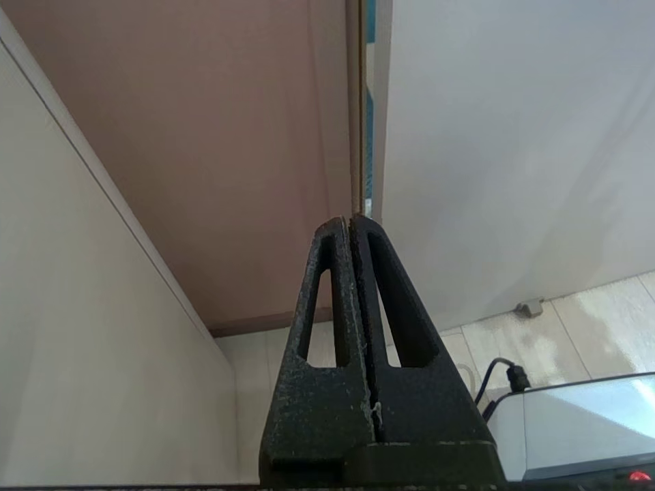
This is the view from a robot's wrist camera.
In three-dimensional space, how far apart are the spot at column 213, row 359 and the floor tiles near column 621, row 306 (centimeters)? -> around 79.1 centimeters
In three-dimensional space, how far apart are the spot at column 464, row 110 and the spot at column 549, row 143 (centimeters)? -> around 13.9 centimeters
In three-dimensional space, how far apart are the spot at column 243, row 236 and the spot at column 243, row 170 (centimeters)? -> around 14.2 centimeters
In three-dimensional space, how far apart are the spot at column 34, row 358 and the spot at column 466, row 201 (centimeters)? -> around 52.0 centimeters
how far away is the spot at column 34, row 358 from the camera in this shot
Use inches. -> around 11.8 inches
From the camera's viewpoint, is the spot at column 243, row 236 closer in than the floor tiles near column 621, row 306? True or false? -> true
